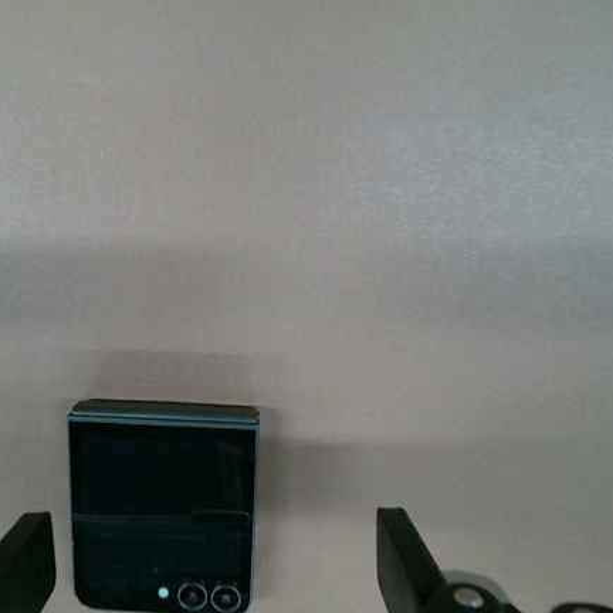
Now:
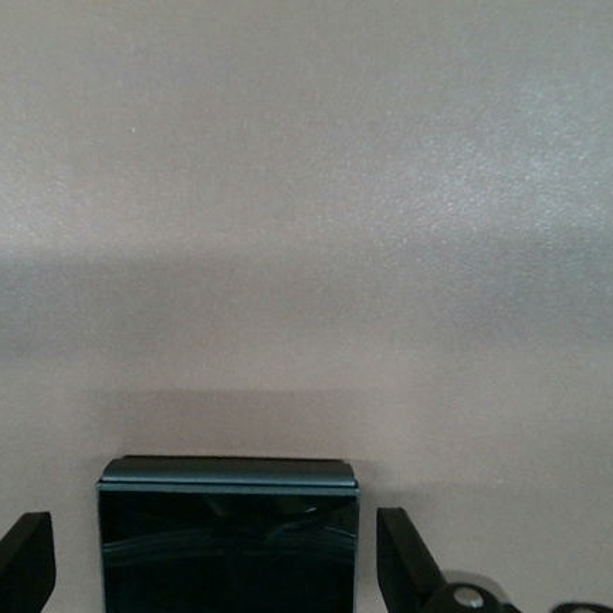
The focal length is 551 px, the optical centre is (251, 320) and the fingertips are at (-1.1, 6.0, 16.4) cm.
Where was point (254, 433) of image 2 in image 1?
[187, 384]
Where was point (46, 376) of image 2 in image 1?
[31, 337]
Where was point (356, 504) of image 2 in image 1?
[255, 435]
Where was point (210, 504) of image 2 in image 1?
[150, 432]
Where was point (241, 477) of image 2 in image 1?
[174, 415]
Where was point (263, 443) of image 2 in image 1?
[193, 392]
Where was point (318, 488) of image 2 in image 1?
[228, 424]
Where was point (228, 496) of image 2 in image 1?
[163, 427]
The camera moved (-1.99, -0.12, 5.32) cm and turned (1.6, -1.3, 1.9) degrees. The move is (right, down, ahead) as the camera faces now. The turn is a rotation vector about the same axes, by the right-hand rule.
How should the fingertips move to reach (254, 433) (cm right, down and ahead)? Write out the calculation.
Match in image 1: (187, 384)
Lens distortion: small
Without the rotation = (187, 384) rotated by (-1.6, 1.3, -1.9) degrees = (202, 401)
Parallax in x = 202 - 254 = -52 px
Pixels from centre = 202 - 251 = -49 px
Depth = (focal length * move right - pixels from centre * move ahead) / parallax = (551 * (-1.99) - (-49) * 5.32) / (-52) = (-1096.49 - (-260.68)) / (-52) = -835.81 / (-52) = 16.1 cm
Right of the camera = (x - centre x) * depth / focal length = (254 - 251) * 16.1 / 551 = 0.1 cm
Down from the camera = (y - centre y) * depth / focal length = (433 - 320) * 16.1 / 551 = 3.3 cm
Offset = (right, down, depth) - fingertips = (0.1, 3.3, 16.1) - (-1.1, 6.0, 16.4) = (1.2, -2.7, -0.3) cm
Is that point where the fingertips would close? no
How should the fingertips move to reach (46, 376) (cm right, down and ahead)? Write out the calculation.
Match in image 1: (31, 337)
Lens distortion: small
Without the rotation = (31, 337) rotated by (-1.6, 1.3, -1.9) degrees = (46, 359)
Parallax in y = 359 - 376 = -17 px
Pixels from centre = 359 - 320 = 39 px
Depth = (focal length * move down - pixels from centre * move ahead) / parallax = (551 * (-0.12) - 39 * 5.32) / (-17) = (-66.12 - 207.48) / (-17) = -273.6 / (-17) = 16.1 cm
Right of the camera = (x - centre x) * depth / focal length = (46 - 251) * 16.1 / 551 = -6.0 cm
Down from the camera = (y - centre y) * depth / focal length = (376 - 320) * 16.1 / 551 = 1.6 cm
Offset = (right, down, depth) - fingertips = (-6.0, 1.6, 16.1) - (-1.1, 6.0, 16.4) = (-4.9, -4.4, -0.3) cm
Is that point where the fingertips would close? no
